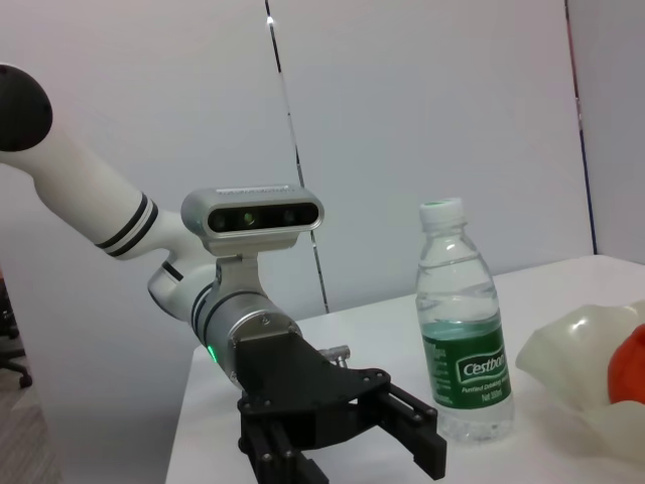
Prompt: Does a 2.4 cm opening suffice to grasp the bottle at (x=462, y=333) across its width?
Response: no

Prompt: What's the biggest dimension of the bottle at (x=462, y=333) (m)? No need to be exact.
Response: ~0.18 m

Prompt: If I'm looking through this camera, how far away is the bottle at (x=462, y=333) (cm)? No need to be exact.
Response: ~44 cm

